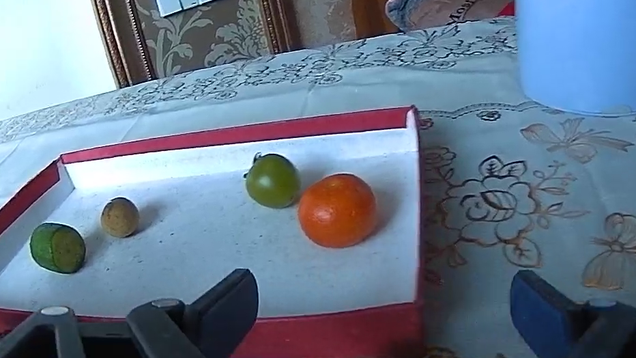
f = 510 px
If someone behind the camera can't find the light blue electric kettle, should I say check to the left or right of the green tomato-like fruit located at x=271, y=178?
(A) left (B) right
(B)
In a left-right mirrored copy of the photo, which side of the light blue electric kettle is the orange located at x=336, y=212 on, right or left?
(A) left (B) right
(B)
Suppose you set the orange located at x=336, y=212 and the light blue electric kettle one over the other. Which one could fully conceal the other beneath it, the orange located at x=336, y=212 or the light blue electric kettle?
(A) the light blue electric kettle (B) the orange
(A)
